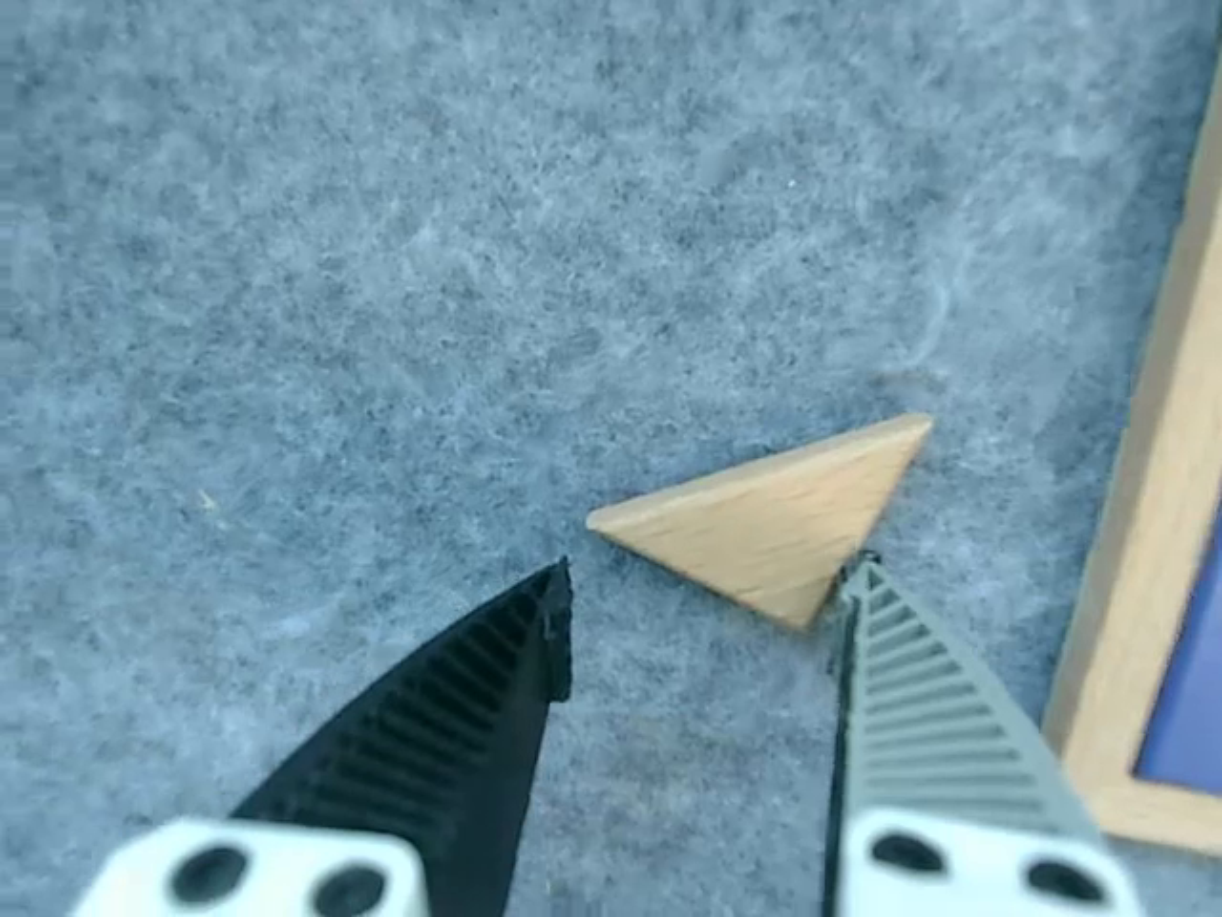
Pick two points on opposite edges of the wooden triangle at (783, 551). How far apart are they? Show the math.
Physical span ≈ 2.5 cm
Endpoints: (755, 461), (806, 626)
Apparent span = √((806 - 755)² + (626 - 461)²) = 173 px
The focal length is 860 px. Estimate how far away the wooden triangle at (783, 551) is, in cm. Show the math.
Depth = focal length · physical span / apparent span = 860 · 2.5 / 173 = 12.4 cm
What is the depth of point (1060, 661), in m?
0.13
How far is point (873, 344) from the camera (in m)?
0.12
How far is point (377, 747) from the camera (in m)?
0.09
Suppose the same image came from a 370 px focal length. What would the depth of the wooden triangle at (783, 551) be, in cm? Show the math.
Depth = focal length · physical span / apparent span = 370 · 2.5 / 173 = 5.3 cm
